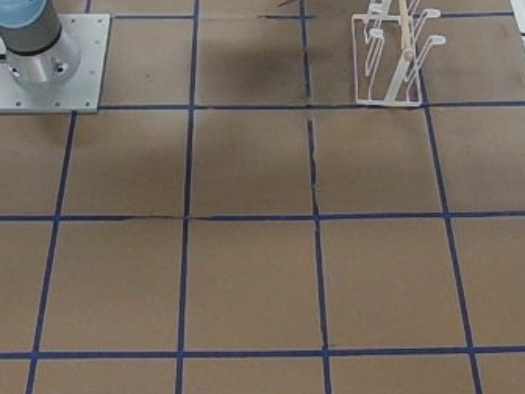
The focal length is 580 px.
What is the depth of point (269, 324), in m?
0.97
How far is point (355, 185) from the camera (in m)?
1.09
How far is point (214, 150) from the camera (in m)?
1.13
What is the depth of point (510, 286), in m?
0.99
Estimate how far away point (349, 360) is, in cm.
93.6
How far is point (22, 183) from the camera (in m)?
1.10
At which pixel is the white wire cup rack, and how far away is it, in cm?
(388, 55), 122.9 cm
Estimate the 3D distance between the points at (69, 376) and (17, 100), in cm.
55.3
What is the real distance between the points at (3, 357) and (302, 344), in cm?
49.0
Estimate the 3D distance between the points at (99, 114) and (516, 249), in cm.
83.1
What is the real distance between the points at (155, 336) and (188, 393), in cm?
10.3
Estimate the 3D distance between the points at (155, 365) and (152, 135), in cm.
43.2
